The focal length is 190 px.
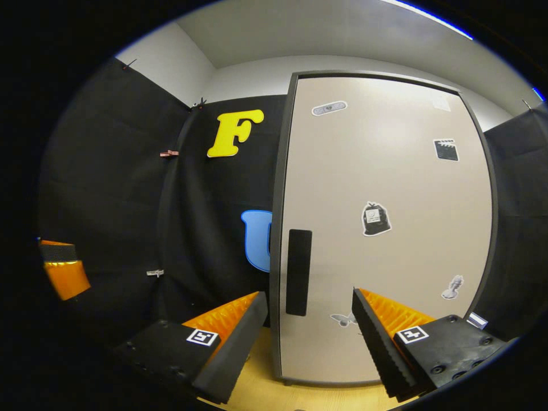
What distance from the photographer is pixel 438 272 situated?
0.147 m

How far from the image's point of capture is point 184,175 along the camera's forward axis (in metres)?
0.884

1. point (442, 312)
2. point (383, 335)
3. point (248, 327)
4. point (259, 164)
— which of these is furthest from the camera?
point (259, 164)

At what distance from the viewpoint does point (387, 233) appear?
175 mm

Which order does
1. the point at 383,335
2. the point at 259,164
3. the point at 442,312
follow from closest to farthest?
the point at 383,335, the point at 442,312, the point at 259,164

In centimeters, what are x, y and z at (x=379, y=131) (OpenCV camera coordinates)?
(12.9, -11.1, 18.8)

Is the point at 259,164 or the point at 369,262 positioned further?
the point at 259,164

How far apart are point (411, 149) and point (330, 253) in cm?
18.0

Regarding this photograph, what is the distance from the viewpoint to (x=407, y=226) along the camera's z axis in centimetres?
16.9

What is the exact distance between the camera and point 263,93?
0.934 m

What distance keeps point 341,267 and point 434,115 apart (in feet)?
0.952

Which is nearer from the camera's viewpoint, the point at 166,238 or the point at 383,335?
the point at 383,335

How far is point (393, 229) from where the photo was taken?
173mm

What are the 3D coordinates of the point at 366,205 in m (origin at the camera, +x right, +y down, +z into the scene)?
(0.102, -0.001, 0.184)

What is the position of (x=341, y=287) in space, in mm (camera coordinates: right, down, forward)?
(74, 108, 181)

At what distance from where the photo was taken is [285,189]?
0.683ft

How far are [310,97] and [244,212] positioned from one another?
642 mm

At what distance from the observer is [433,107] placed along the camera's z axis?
0.542ft

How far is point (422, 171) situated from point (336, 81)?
0.200 metres

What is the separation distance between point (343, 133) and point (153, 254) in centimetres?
98.9

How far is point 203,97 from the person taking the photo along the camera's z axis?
1012mm

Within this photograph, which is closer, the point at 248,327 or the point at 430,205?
the point at 248,327

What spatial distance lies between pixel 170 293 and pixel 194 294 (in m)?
0.160
